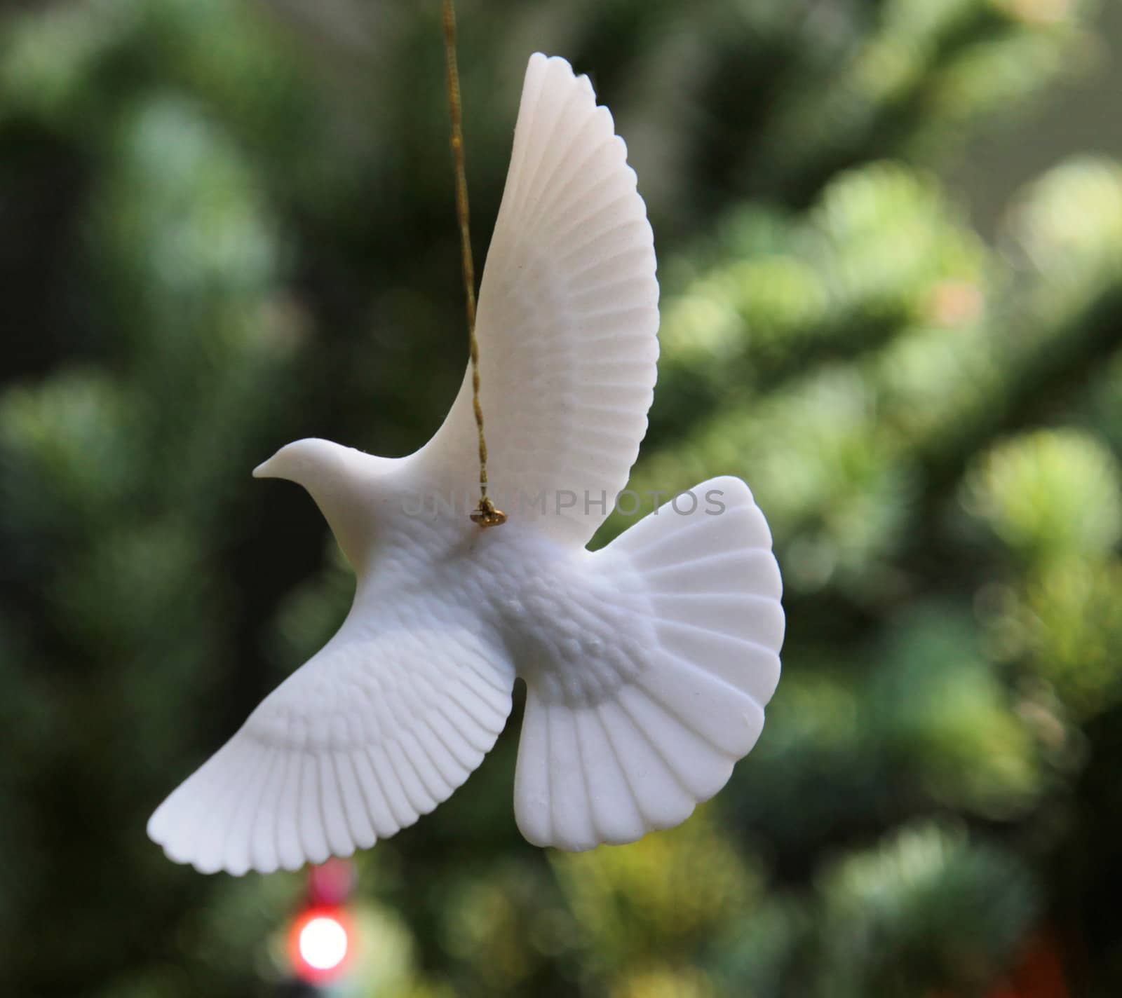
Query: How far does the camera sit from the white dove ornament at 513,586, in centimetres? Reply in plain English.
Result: The white dove ornament at 513,586 is at a depth of 19.4cm.
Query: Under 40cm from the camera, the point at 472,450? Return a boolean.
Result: True
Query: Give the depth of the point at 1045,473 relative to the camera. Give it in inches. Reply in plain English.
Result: The point at 1045,473 lies at roughly 11.2in from the camera.
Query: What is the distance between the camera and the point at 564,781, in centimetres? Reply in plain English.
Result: The range from the camera to the point at 564,781 is 19.1cm.
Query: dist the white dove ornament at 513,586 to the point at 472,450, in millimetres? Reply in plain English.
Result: The distance separating the white dove ornament at 513,586 and the point at 472,450 is roughly 17mm.
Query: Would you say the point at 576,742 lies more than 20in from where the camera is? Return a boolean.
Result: False
